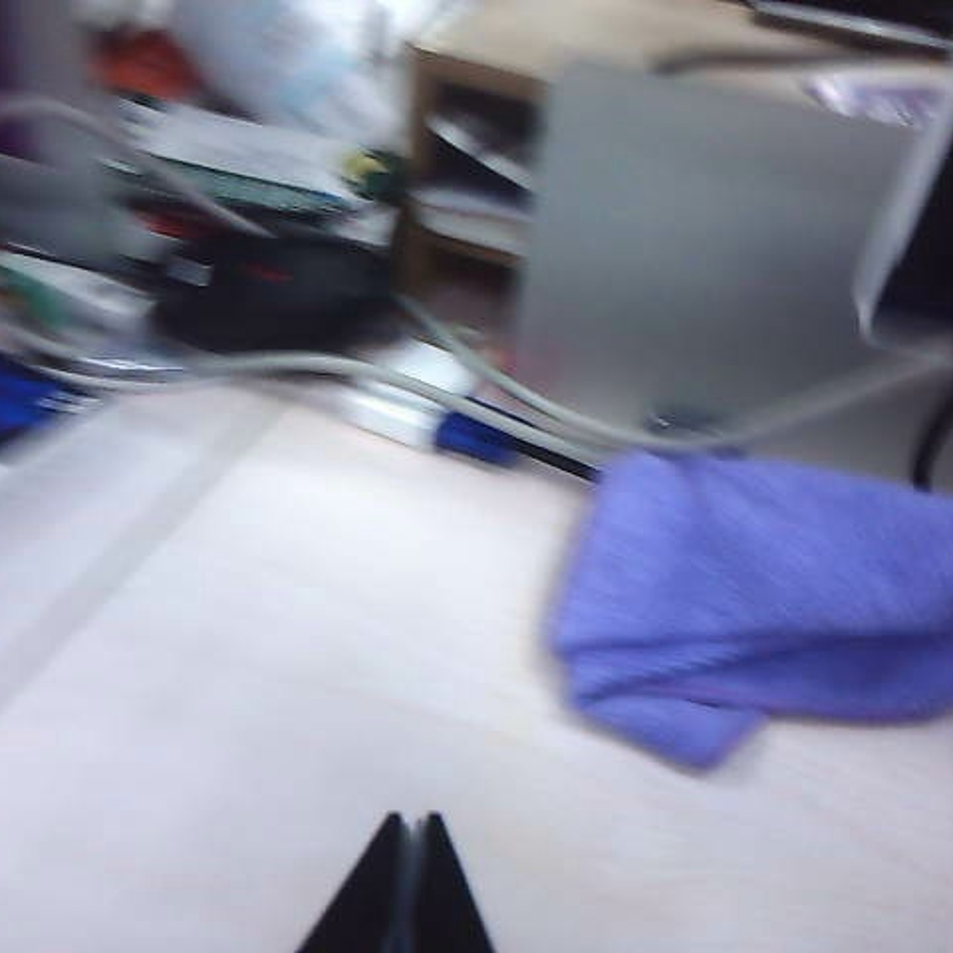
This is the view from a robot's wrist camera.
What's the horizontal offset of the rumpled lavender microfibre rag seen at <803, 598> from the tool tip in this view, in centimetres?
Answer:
It comes to 10.5 centimetres to the right.
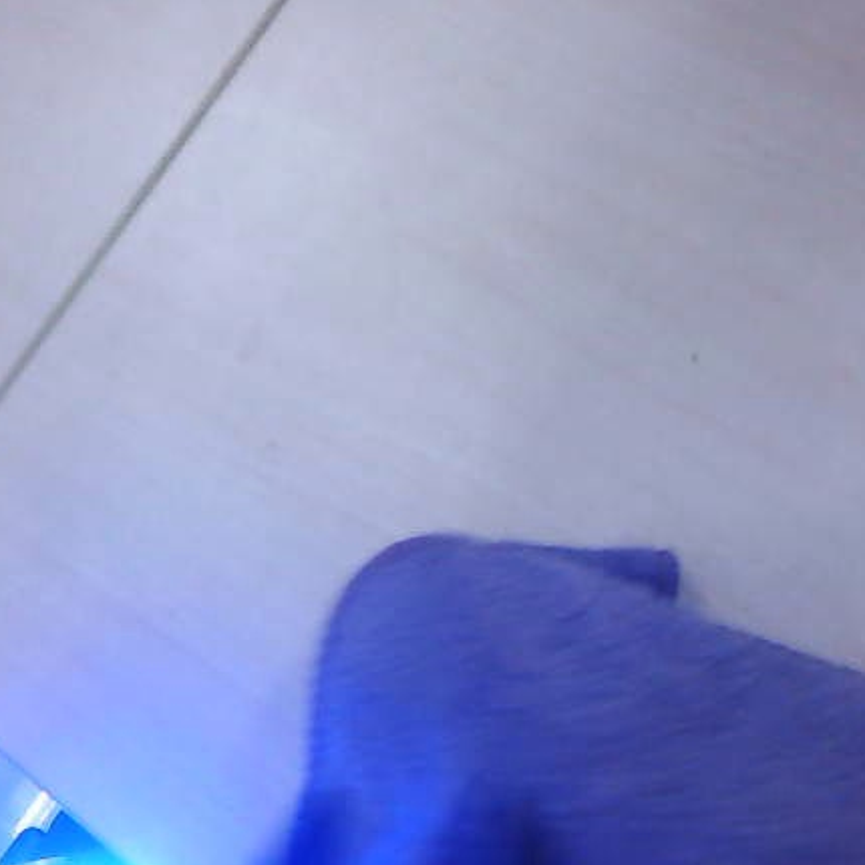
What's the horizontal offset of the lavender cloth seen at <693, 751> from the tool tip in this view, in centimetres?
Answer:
It comes to 4.7 centimetres to the right.
